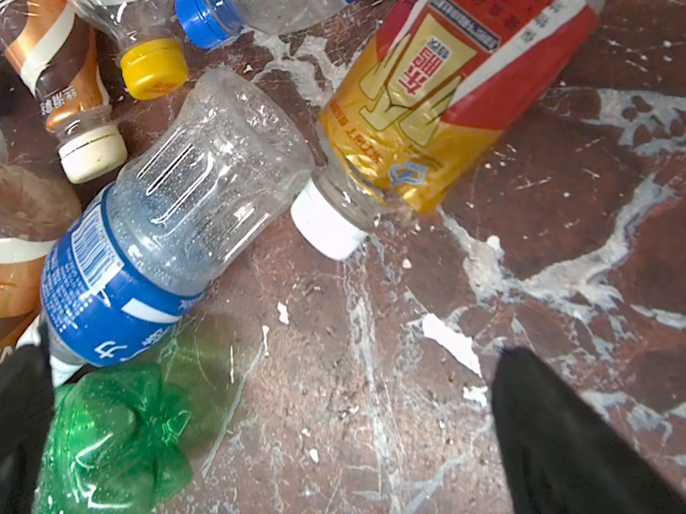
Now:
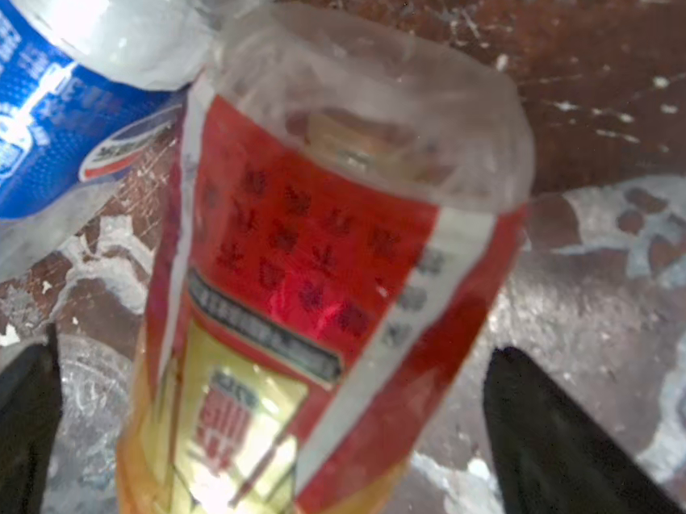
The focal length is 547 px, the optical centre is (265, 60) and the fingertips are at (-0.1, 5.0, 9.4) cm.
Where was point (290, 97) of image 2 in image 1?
out of view
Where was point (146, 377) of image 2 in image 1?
[375, 54]
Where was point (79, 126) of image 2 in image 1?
out of view
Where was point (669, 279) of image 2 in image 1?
[641, 150]
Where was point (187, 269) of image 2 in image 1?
out of view
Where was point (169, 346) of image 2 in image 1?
[405, 31]
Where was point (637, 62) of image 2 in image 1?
[658, 30]
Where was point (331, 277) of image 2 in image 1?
[508, 4]
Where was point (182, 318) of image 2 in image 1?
[422, 14]
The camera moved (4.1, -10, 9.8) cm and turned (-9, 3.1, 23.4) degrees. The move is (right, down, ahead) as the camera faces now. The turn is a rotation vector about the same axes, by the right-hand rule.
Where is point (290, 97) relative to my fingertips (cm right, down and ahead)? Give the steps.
In image 1: out of view, so can't triangulate
Depth ≈ 7.8 cm
Right of the camera = (x - centre x) * depth / focal length = (290 - 265) * 7.8 / 547 = 0.4 cm
Down from the camera = (y - centre y) * depth / focal length = (97 - 60) * 7.8 / 547 = 0.5 cm
Offset = (right, down, depth) - fingertips = (0.4, 0.5, 7.8) - (-0.1, 5.0, 9.4) = (0.5, -4.5, -1.6) cm
Between the fingers? no
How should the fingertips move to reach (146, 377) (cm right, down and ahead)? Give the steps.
In image 1: (375, 54)
Lens distortion: small
Corrected for the turn = (375, 54) rotated by (9, -3.1, -23.4) degrees = (318, -68)
Shift in y = -68 - 377 = -445 px
Pixels from centre = -68 - 60 = -128 px
Depth = (focal length * move down - pixels from centre * move ahead) / shift = (547 * (-10) - (-128) * 9.8) / (-445) = (-5470 - (-1254.4)) / (-445) = -4215.6 / (-445) = 9.5 cm
Right of the camera ≈ -2.1 cm
Down from the camera ≈ 5.1 cm
Offset = (right, down, depth) - fingertips = (-2.1, 5.1, 9.5) - (-0.1, 5.0, 9.4) = (-2.0, 0.1, 0.1) cm
Between the fingers? yes
